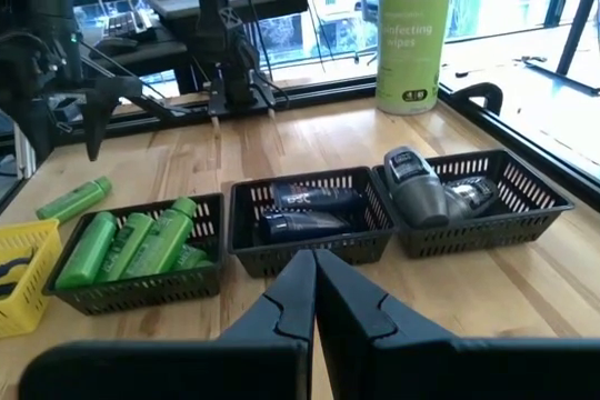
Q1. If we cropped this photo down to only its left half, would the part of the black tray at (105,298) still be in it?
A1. yes

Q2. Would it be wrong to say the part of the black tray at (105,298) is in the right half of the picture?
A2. yes

